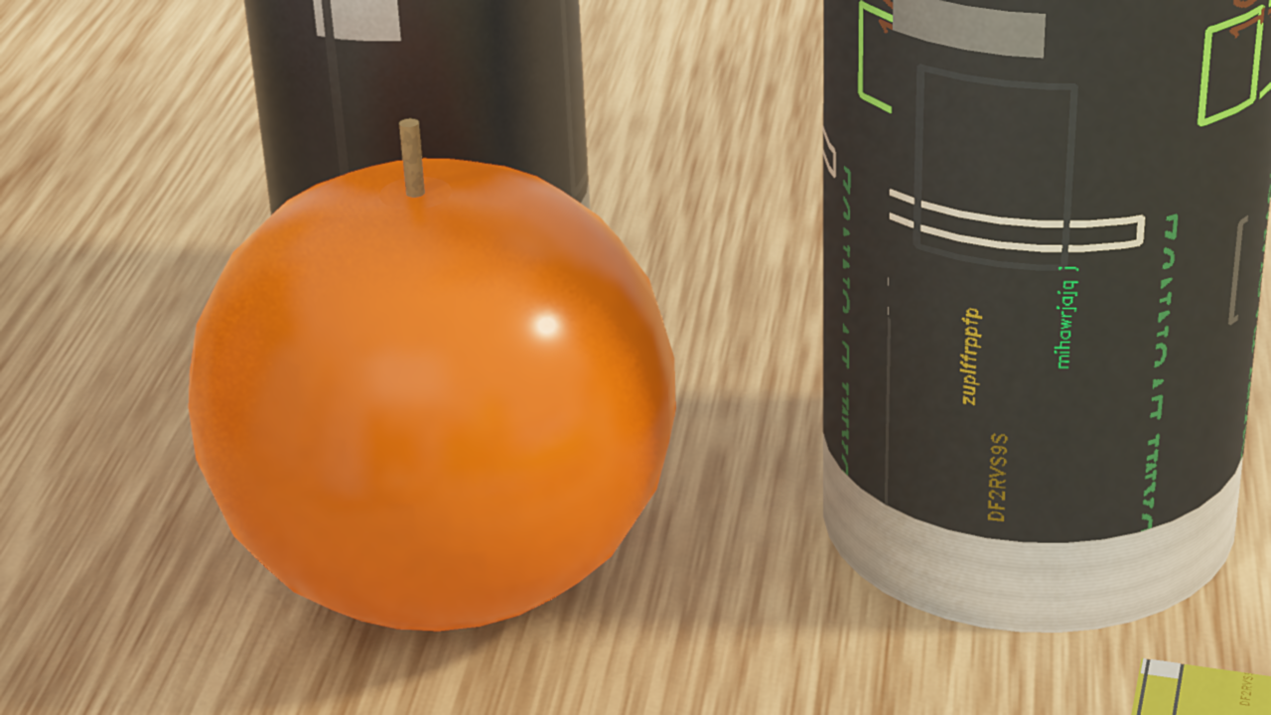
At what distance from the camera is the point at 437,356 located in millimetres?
311

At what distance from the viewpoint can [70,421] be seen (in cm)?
39.8

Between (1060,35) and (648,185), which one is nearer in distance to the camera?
(1060,35)

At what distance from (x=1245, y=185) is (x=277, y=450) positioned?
128 mm

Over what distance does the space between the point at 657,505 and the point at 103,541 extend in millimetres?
82

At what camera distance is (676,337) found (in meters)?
0.414

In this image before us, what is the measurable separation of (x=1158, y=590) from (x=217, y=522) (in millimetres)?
138

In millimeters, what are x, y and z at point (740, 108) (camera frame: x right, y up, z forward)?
(21, 49, 489)

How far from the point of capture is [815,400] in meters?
0.395

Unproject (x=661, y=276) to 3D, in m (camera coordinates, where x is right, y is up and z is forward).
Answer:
(0.005, 0.014, 0.432)

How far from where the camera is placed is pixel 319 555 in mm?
321

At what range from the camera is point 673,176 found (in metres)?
0.465

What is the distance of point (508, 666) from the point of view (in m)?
0.340

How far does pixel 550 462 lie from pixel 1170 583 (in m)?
0.090

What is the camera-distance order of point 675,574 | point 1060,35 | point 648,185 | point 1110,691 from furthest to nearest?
point 648,185, point 675,574, point 1110,691, point 1060,35

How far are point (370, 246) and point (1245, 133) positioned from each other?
11.1 centimetres

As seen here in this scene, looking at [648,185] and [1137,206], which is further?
[648,185]

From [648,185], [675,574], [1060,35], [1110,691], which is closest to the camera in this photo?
[1060,35]

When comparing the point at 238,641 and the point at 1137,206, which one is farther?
the point at 238,641

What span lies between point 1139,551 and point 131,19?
0.286 meters

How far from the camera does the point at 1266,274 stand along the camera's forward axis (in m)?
0.425

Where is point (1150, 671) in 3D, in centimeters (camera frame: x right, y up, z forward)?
(6.5, -3.9, 31.3)

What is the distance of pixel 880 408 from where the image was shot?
13.25 inches
